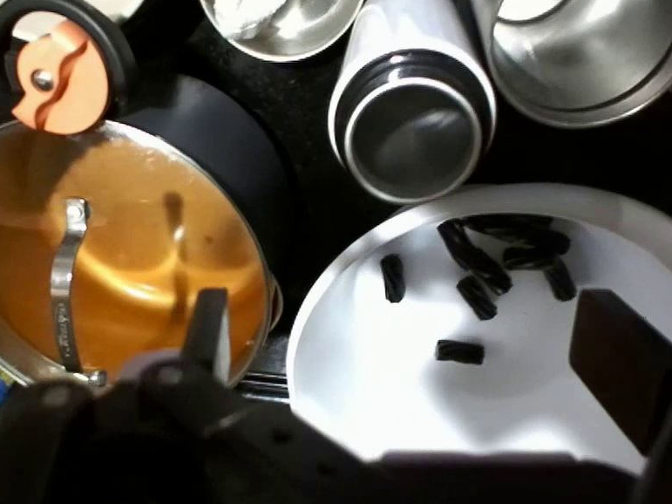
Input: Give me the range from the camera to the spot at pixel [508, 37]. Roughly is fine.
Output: 41 cm
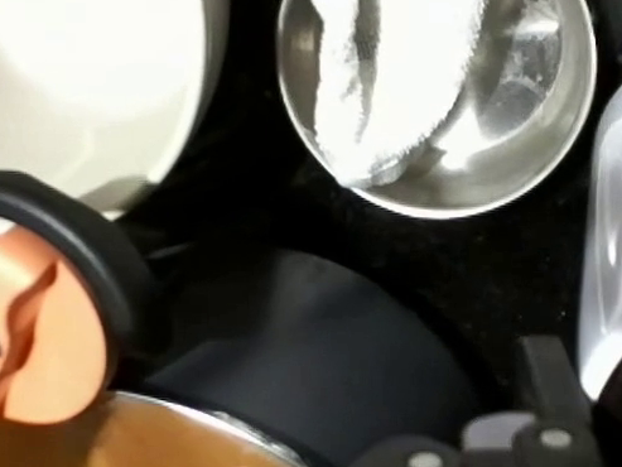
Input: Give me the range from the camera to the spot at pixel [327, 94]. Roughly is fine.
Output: 31 cm
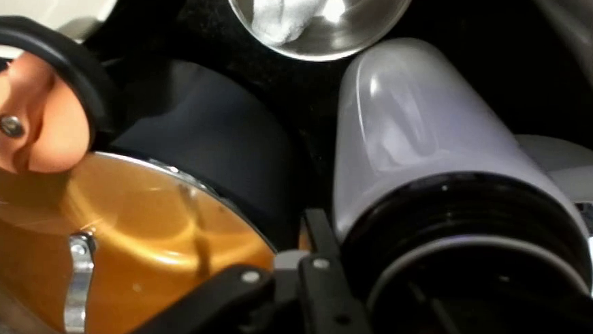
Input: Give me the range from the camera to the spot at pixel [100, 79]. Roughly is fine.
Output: 21 cm
